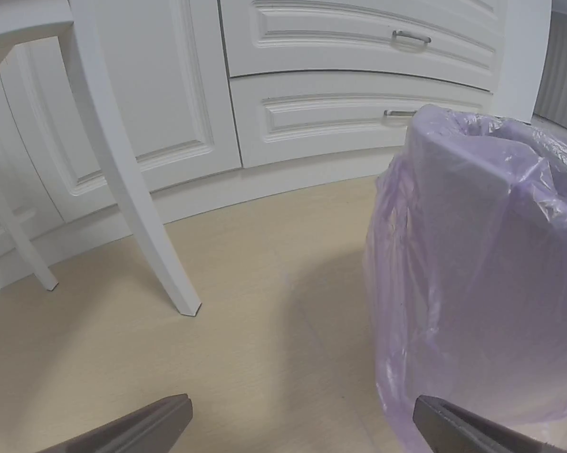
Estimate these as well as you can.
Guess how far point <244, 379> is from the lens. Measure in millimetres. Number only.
240

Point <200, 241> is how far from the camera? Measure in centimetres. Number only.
47.3

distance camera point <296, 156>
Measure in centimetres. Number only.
55.8

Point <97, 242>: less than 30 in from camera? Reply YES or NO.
YES.

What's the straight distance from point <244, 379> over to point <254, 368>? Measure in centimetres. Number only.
1.7

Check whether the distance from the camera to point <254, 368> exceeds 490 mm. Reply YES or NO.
NO.

